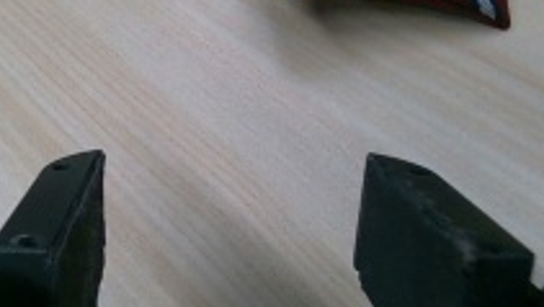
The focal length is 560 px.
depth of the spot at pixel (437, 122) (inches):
5.7
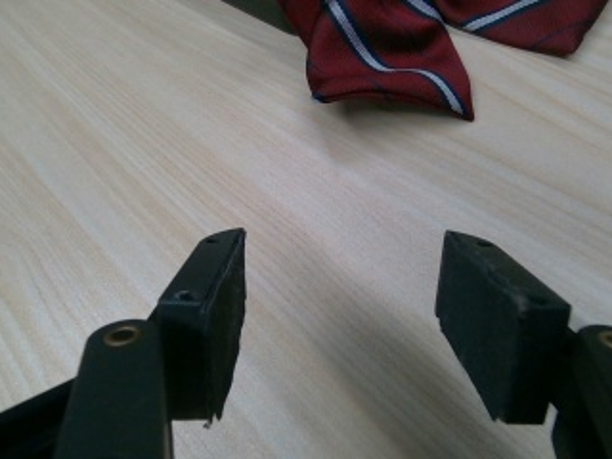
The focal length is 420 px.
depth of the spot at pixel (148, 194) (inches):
6.6
